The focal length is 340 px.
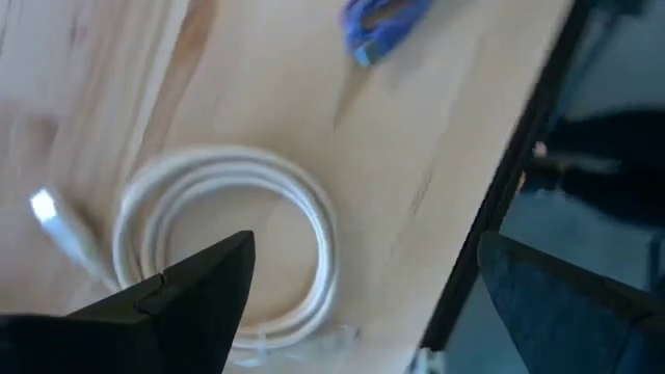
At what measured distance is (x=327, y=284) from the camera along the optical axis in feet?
0.709

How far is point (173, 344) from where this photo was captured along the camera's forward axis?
0.062 m

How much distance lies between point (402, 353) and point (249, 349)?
0.380ft

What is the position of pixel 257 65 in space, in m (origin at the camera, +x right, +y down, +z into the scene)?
(-0.047, -0.075, 0.204)

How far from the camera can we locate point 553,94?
24.4cm

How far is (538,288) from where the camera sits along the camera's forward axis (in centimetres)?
7.5

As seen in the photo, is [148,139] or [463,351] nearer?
[148,139]

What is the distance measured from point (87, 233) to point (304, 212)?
130 mm

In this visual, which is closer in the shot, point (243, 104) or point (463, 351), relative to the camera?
point (243, 104)

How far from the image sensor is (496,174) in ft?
0.811

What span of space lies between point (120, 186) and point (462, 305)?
253 millimetres

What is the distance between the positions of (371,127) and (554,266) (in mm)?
160

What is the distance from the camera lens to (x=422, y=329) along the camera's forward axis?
25.7 centimetres

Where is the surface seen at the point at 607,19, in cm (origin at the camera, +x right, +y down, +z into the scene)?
(17.9, -11.2, 21.9)

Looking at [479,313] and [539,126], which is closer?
[539,126]

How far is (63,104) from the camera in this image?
189mm

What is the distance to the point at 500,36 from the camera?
0.755 feet
